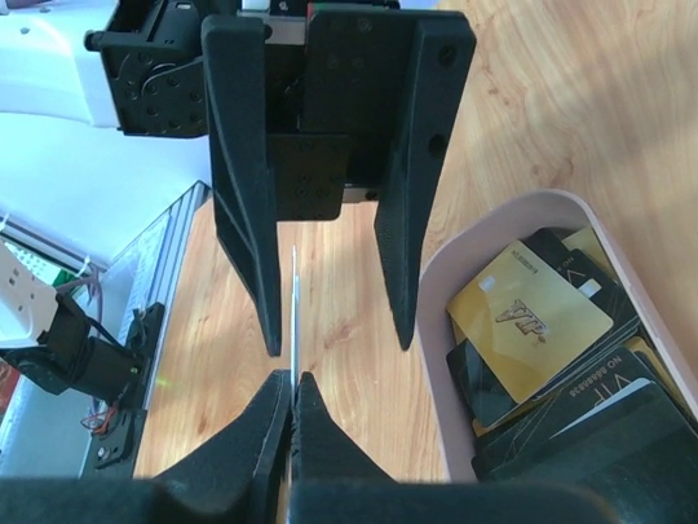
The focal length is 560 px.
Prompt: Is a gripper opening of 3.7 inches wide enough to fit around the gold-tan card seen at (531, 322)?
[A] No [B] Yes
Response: [B] Yes

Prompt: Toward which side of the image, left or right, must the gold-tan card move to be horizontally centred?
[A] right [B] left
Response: [B] left

